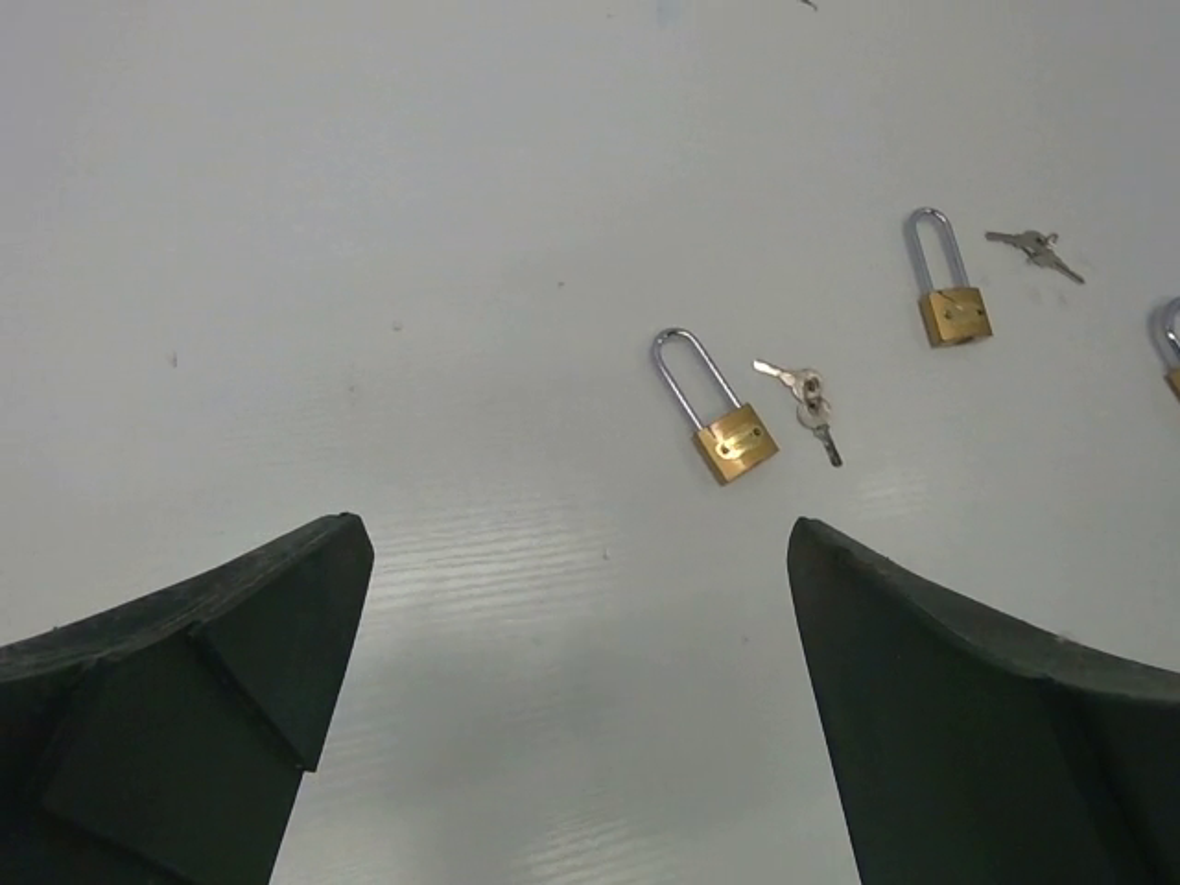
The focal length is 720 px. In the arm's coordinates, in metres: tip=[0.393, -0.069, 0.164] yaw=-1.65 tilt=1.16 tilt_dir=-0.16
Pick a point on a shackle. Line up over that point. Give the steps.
Shackle: pixel (666, 336)
Spot straight below the gripper: (527, 584)
Gap right in the picture ≈ 0.059 m
Gap up in the picture ≈ 0.112 m
Picture right, in the arm's axes = (cos(yaw), sin(yaw)) = (cos(-1.65), sin(-1.65)) = (-0.079, -0.997)
Picture up, in the arm's axes = (-sin(yaw), cos(yaw)) = (0.997, -0.079)
Move = gap right × picture right + gap up × picture up = 0.059 × (-0.079, -0.997) + 0.112 × (0.997, -0.079) = (0.107, -0.068) m
New position = tip + move = (0.393, -0.069) + (0.107, -0.068) = (0.500, -0.137) m
Length of the move = √(0.107² + (-0.068)²) = 0.127 m
Already lined up (within 0.02 m)? 0.127 ≥ 0.02, so no
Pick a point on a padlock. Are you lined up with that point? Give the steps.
Padlock: pixel (734, 443)
Spot straight below the gripper: (527, 584)
Gap right in the picture ≈ 0.087 m
Gap up in the picture ≈ 0.061 m
Picture right, in the arm's axes = (cos(yaw), sin(yaw)) = (cos(-1.65), sin(-1.65)) = (-0.079, -0.997)
Picture up, in the arm's axes = (-sin(yaw), cos(yaw)) = (0.997, -0.079)
Move = gap right × picture right + gap up × picture up = 0.087 × (-0.079, -0.997) + 0.061 × (0.997, -0.079) = (0.054, -0.092) m
New position = tip + move = (0.393, -0.069) + (0.054, -0.092) = (0.447, -0.161) m
Length of the move = √(0.054² + (-0.092)²) = 0.107 m
Lined up (within 0.02 m)? 0.107 ≥ 0.02, so no
